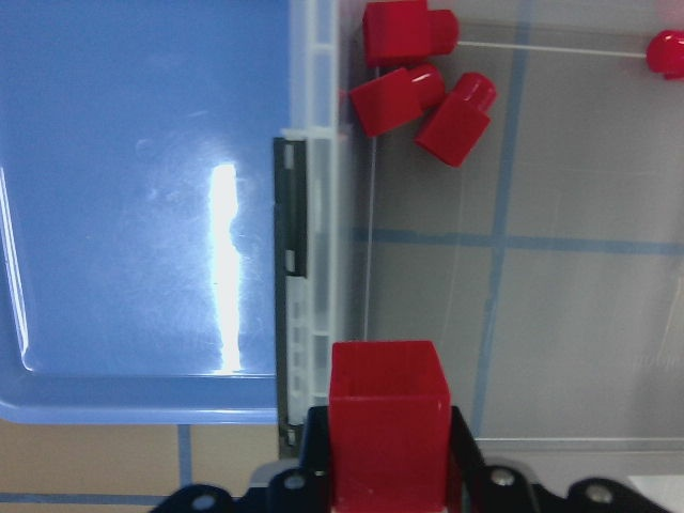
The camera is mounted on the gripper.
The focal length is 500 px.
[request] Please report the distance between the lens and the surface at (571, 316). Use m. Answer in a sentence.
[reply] I'd say 0.414 meters.
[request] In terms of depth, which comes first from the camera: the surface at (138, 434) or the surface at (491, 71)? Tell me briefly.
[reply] The surface at (491, 71), by the look of it.
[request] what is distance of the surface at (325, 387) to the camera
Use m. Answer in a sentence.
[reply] It's 0.229 meters away.
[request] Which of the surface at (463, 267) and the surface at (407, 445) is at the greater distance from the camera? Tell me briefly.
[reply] The surface at (463, 267), I'd say.
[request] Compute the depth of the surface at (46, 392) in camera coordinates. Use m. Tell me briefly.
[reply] Estimated at 0.392 meters.
